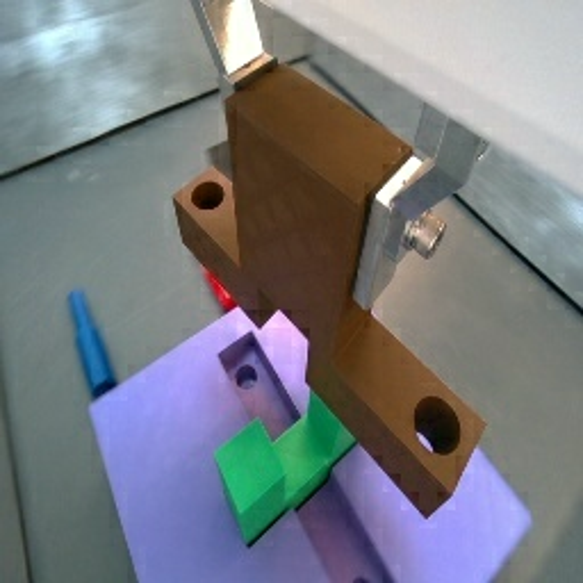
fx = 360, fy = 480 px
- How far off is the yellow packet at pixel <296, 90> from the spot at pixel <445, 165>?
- I can't see the yellow packet here.
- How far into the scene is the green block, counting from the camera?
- The green block is at a depth of 19.9 centimetres.
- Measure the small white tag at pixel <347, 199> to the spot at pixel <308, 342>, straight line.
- I don't see any small white tag in this image.
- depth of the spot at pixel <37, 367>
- The camera is separated from the spot at pixel <37, 367> by 34.4 centimetres.
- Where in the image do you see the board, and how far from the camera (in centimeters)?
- <165, 467>, 24.9 centimetres
